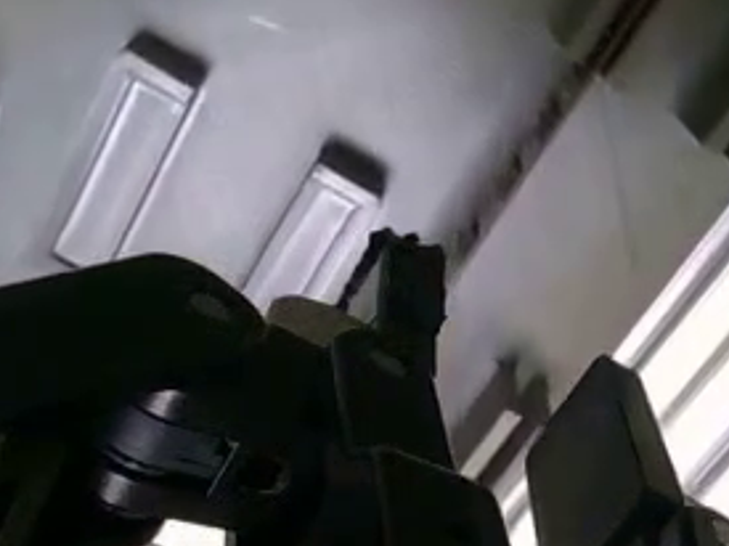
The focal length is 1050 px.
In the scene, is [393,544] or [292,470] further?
[292,470]

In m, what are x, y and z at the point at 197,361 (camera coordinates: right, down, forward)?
(-0.016, 0.009, 0.101)

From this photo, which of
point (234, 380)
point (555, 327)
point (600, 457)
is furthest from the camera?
point (555, 327)

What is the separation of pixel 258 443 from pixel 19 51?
0.539 ft

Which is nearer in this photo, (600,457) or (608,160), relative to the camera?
(600,457)

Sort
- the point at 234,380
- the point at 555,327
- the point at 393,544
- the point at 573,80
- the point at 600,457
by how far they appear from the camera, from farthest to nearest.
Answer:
the point at 555,327 > the point at 573,80 > the point at 600,457 > the point at 234,380 > the point at 393,544

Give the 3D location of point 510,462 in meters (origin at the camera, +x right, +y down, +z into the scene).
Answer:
(0.036, 0.047, 0.255)

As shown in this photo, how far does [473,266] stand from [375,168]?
0.110ft

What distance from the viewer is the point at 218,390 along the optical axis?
0.103 meters

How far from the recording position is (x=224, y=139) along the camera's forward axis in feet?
0.810

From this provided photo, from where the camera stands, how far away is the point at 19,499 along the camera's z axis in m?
0.087

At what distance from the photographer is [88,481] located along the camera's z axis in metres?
0.097

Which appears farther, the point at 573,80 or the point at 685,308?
the point at 685,308

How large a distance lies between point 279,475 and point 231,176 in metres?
0.150

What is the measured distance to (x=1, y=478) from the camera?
0.276 ft

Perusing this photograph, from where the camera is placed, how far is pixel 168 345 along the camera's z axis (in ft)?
0.327

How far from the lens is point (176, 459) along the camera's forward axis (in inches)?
4.00

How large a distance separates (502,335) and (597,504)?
137mm

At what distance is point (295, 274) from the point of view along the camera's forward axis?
25.1 centimetres

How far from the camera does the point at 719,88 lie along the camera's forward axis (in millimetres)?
236

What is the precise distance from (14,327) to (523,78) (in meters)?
0.168

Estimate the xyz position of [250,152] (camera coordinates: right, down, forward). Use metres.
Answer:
(-0.025, -0.027, 0.247)
